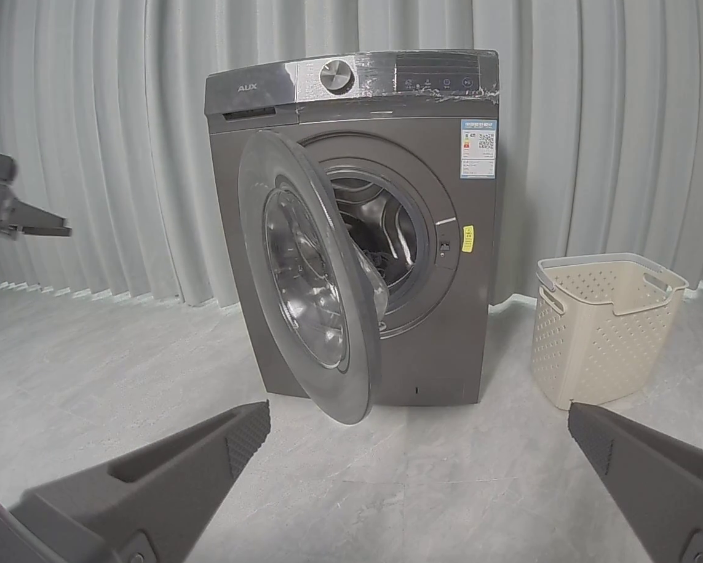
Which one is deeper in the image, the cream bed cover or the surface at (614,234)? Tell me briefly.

I don't see any cream bed cover in this image.

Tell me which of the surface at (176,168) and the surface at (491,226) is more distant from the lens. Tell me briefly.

The surface at (176,168), it's more distant.

